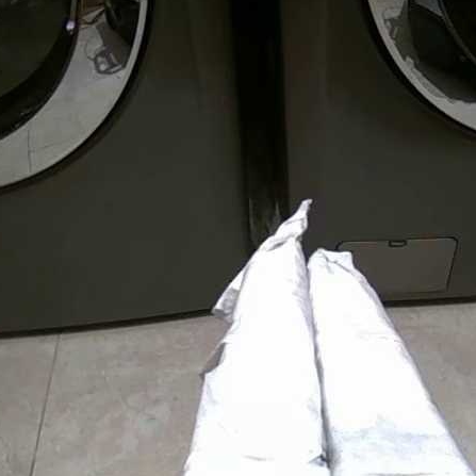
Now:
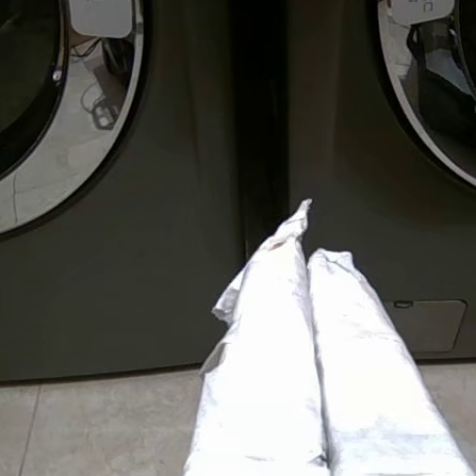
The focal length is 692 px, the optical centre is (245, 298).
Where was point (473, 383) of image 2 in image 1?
[467, 321]
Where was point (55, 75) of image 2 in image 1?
[69, 25]
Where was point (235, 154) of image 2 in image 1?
[236, 100]
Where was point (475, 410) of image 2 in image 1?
[469, 345]
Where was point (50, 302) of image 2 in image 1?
[67, 249]
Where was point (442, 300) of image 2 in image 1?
[433, 238]
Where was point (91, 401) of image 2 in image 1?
[107, 347]
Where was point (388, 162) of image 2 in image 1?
[376, 101]
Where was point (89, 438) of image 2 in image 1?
[107, 380]
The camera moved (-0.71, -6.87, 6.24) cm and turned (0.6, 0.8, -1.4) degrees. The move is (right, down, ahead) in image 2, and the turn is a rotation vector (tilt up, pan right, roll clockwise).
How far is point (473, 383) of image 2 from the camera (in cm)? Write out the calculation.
In image 1: (467, 321)
Lens distortion: small
Without the rotation = (467, 321) rotated by (-0.6, -0.8, 1.4) degrees = (456, 333)
Disparity in y = 333 − 383 = -50 px
Pixels from centre = 333 − 298 = 35 px
Depth = (focal length × move down − pixels from centre × move ahead) ÷ disparity = (692 × (-6.87) − 35 × 6.24) ÷ (-50) = (-4754.04 − 218.4) ÷ (-50) = -4972.44 ÷ (-50) = 99.4 cm
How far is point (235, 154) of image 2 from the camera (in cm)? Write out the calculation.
In image 1: (236, 100)
Lens distortion: small
Without the rotation = (236, 100) rotated by (-0.6, -0.8, 1.4) degrees = (231, 107)
Disparity in y = 107 − 154 = -47 px
Pixels from centre = 107 − 298 = -191 px
Depth = (focal length × move down − pixels from centre × move ahead) ÷ disparity = (692 × (-6.87) − (-191) × 6.24) ÷ (-47) = (-4754.04 − (-1191.84)) ÷ (-47) = -3562.2 ÷ (-47) = 75.8 cm
